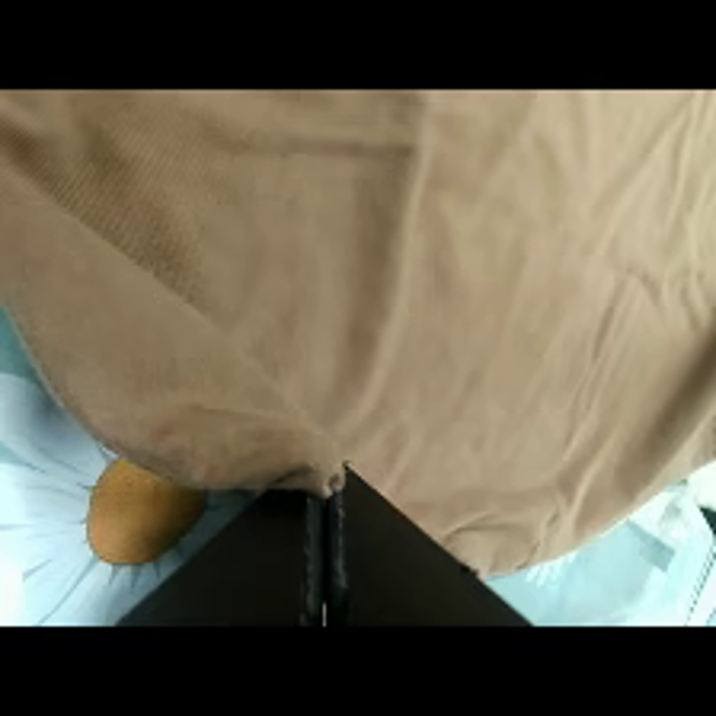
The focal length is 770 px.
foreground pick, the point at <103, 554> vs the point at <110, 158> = point at <110, 158>
